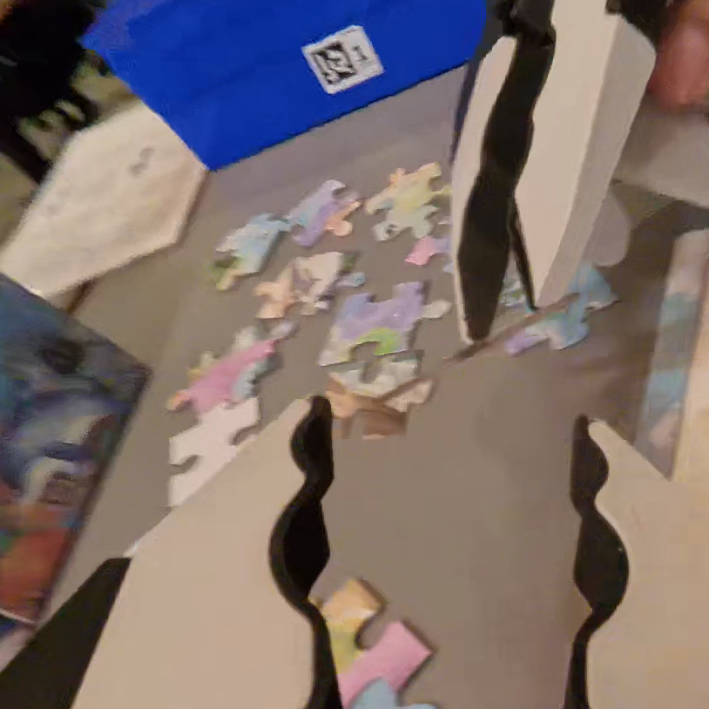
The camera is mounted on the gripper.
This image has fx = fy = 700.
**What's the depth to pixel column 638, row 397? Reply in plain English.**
In this image, the depth of pixel column 638, row 397 is roughly 22.6 centimeters.

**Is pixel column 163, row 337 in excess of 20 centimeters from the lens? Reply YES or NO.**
YES

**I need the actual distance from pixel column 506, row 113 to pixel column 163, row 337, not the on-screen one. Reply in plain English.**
Pixel column 506, row 113 and pixel column 163, row 337 sit about 27.1 centimeters from each other.

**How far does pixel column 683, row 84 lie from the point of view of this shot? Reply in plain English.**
In this image, the depth of pixel column 683, row 84 is roughly 18.0 centimeters.

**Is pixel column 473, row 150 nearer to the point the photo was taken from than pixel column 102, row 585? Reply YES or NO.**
NO

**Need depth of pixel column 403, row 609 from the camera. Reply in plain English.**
The camera sees pixel column 403, row 609 at a depth of 21.7 centimeters.

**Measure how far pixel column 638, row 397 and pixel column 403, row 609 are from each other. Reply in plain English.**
Taking depth into account, pixel column 638, row 397 and pixel column 403, row 609 are 10.6 centimeters apart.

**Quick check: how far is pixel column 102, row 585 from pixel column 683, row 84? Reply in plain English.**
A string stretched from pixel column 102, row 585 to pixel column 683, row 84 would measure 17.4 centimeters.

